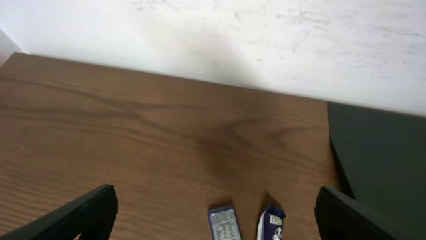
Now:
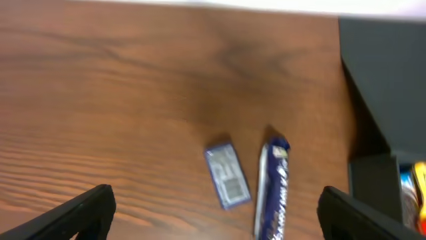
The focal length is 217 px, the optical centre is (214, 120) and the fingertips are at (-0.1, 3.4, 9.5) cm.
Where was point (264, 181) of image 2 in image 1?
out of view
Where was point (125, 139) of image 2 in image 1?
[138, 193]
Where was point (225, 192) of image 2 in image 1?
out of view
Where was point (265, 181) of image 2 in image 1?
out of view
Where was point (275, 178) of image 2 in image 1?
out of view
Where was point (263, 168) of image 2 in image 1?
[260, 233]
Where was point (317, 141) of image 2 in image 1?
[309, 211]
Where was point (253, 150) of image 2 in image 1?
[252, 215]
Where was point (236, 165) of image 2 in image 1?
[235, 228]
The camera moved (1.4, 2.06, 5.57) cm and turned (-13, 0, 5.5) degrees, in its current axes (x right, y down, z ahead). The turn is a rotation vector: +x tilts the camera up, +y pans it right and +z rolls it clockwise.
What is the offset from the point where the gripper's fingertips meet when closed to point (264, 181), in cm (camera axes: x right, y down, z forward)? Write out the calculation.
In image 1: out of view, so can't triangulate
Estimated depth ~ 27.9 cm
Right of the camera = (x - centre x) * depth / focal length = (264 - 214) * 27.9 / 217 = 6.4 cm
Down from the camera = (y - centre y) * depth / focal length = (181 - 120) * 27.9 / 217 = 7.8 cm
Offset = (right, down, depth) - fingertips = (6.4, 7.8, 27.9) - (-0.1, 3.4, 9.5) = (6.5, 4.4, 18.4) cm
Is that point where the fingertips would close? no
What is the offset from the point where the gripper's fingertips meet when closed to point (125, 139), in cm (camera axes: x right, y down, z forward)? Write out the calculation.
In image 1: (138, 193)
Lens distortion: small
Corrected for the turn = (138, 193) rotated by (13, 0, -5.5) degrees = (147, 148)
Parallax in x = 147 - 125 = 22 px
Pixels from centre = 147 - 214 = -67 px
Depth = (focal length * move right - pixels from centre * move ahead) / parallax = (217 * 1.4 - (-67) * 5.57) / 22 = (303.8 - (-373.19)) / 22 = 676.99 / 22 = 30.8 cm
Right of the camera = (x - centre x) * depth / focal length = (125 - 214) * 30.8 / 217 = -12.6 cm
Down from the camera = (y - centre y) * depth / focal length = (139 - 120) * 30.8 / 217 = 2.7 cm
Offset = (right, down, depth) - fingertips = (-12.6, 2.7, 30.8) - (-0.1, 3.4, 9.5) = (-12.5, -0.7, 21.3) cm
Is that point where the fingertips would close? no
